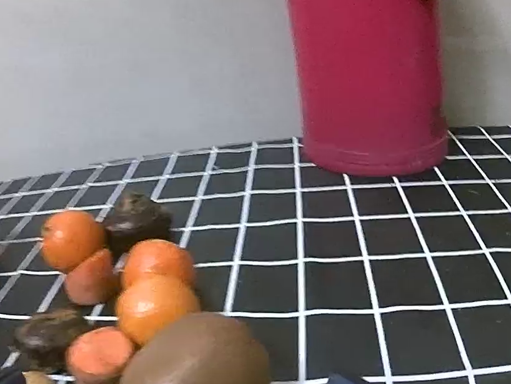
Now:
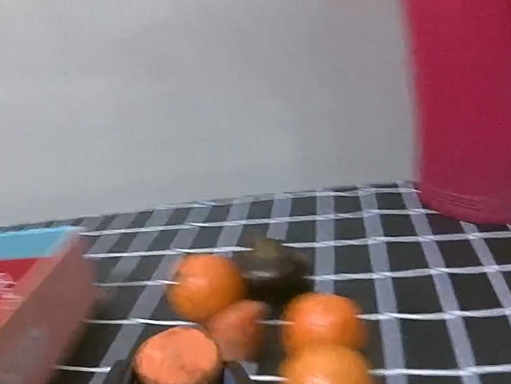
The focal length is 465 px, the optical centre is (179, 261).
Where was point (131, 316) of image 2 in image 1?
[19, 268]
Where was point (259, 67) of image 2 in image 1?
[155, 35]
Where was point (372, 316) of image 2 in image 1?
[226, 263]
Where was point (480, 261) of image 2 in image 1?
[349, 212]
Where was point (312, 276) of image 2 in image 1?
[182, 228]
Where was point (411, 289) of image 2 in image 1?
[270, 237]
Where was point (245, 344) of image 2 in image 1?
[98, 289]
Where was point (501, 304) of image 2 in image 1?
[361, 251]
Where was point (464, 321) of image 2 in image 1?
[314, 267]
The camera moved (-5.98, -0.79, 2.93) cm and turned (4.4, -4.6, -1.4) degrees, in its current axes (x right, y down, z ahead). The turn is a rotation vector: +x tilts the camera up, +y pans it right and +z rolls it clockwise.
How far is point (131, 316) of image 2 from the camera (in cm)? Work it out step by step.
Match in image 1: (19, 268)
Lens distortion: too large to triangulate
Depth ≈ 30.2 cm
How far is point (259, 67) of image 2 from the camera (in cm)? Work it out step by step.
Match in image 1: (155, 35)
Lens distortion: too large to triangulate
Depth ≈ 41.0 cm
